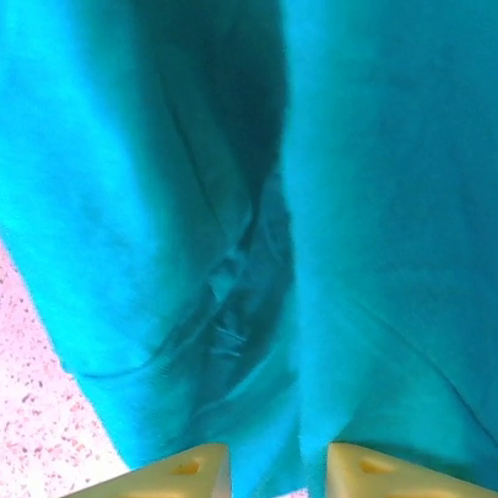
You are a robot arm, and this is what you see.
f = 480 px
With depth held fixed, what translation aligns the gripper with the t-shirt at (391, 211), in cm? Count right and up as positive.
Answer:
(1.8, 4.9)
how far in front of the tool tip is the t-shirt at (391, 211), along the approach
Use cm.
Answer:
0.6
